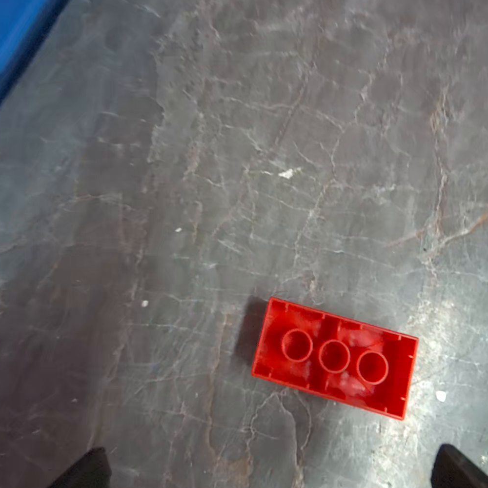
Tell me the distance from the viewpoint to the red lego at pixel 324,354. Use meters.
0.142
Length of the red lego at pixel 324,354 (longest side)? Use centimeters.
6.3
